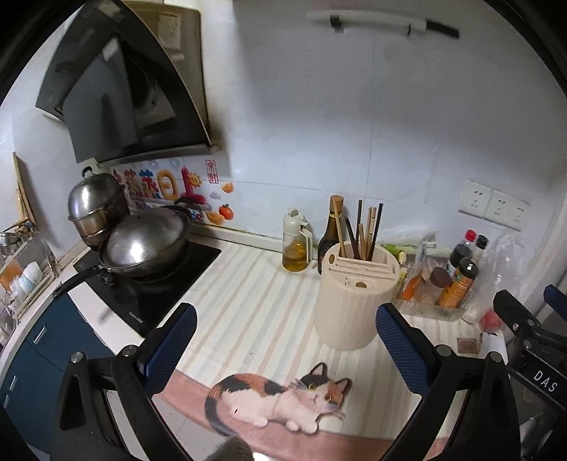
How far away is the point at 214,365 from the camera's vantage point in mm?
411

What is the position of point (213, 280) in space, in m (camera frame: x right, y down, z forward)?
(-0.218, 0.122, 0.627)

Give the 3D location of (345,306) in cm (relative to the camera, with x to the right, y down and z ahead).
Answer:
(10.4, 11.4, 35.2)

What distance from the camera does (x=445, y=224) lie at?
47.1 cm

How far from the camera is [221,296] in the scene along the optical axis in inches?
22.78

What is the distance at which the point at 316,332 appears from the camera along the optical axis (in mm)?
472

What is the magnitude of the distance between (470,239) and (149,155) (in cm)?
98.8

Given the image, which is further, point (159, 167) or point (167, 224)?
point (159, 167)

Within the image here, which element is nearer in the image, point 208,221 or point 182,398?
point 182,398

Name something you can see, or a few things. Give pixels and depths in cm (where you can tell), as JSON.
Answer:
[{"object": "black cooktop", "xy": [170, 284], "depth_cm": 60.4}, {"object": "cream ribbed utensil holder", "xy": [349, 301], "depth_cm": 34.2}, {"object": "striped counter mat", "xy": [248, 301], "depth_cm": 56.4}, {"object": "oil dispenser", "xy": [296, 241], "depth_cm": 59.4}, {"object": "steel pot", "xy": [96, 206]}]

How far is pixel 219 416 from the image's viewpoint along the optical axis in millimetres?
313

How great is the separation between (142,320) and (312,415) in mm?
503

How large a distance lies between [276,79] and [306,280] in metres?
0.55

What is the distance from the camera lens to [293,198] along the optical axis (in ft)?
2.00

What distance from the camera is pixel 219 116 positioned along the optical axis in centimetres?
53.1

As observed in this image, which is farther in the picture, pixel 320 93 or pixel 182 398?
pixel 320 93

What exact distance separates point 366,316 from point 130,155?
2.965ft

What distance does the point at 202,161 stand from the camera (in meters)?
0.64
